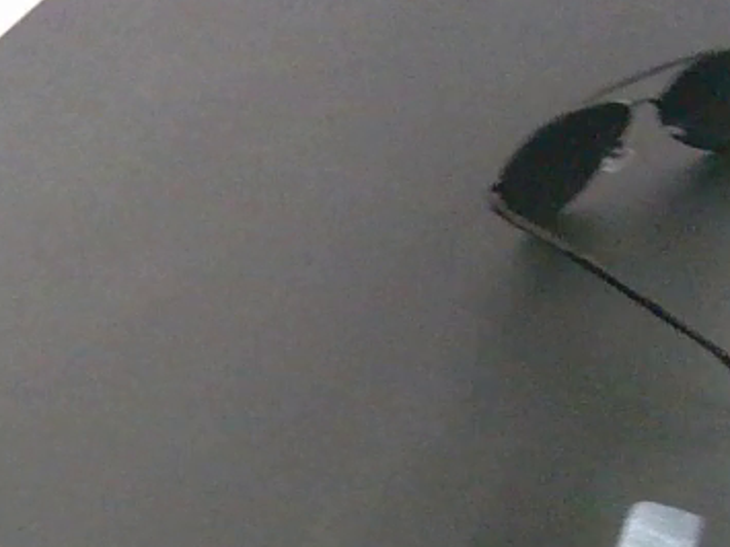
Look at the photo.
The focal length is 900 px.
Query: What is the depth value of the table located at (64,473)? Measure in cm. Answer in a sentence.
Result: The depth of the table located at (64,473) is 35.1 centimetres.
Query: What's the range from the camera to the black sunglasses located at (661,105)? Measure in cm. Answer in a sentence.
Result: From the viewpoint of this photo, the black sunglasses located at (661,105) is 38.0 centimetres away.
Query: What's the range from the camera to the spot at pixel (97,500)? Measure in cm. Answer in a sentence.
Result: The spot at pixel (97,500) has a depth from the camera of 34.0 centimetres.
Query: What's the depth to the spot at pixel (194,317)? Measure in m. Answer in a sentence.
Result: Relative to the camera, the spot at pixel (194,317) sits at a depth of 0.393 metres.
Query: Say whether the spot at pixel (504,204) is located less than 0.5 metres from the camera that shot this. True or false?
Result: true
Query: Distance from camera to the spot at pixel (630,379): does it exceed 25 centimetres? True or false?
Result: true
